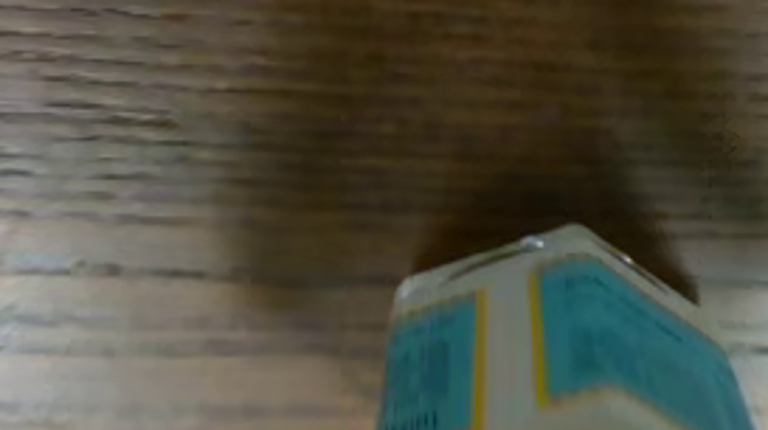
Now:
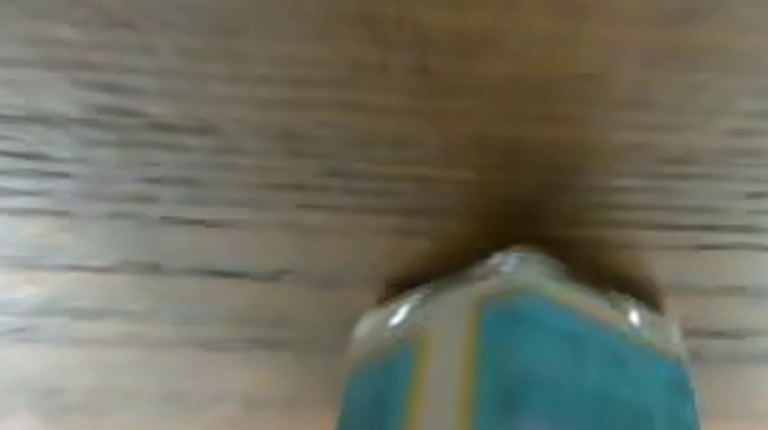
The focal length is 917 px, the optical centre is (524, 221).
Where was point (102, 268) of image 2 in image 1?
[59, 271]
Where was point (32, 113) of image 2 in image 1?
out of view
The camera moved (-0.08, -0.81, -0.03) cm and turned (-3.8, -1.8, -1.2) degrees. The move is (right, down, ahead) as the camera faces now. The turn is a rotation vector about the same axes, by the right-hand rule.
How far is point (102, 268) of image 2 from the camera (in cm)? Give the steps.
Match in image 1: (59, 271)
Lens distortion: small
Without the rotation = (59, 271) rotated by (3.8, 1.8, 1.2) degrees = (95, 201)
Shift in y = 201 - 268 = -67 px
Pixels from centre = 201 - 221 = -20 px
Depth = (focal length * move down - pixels from centre * move ahead) / shift = (917 * (-0.81) - (-20) * (-0.03)) / (-67) = (-742.77 - 0.6) / (-67) = -743.37 / (-67) = 11.1 cm
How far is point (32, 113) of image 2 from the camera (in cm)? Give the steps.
Match in image 1: out of view, so can't triangulate
Depth ≈ 9.8 cm
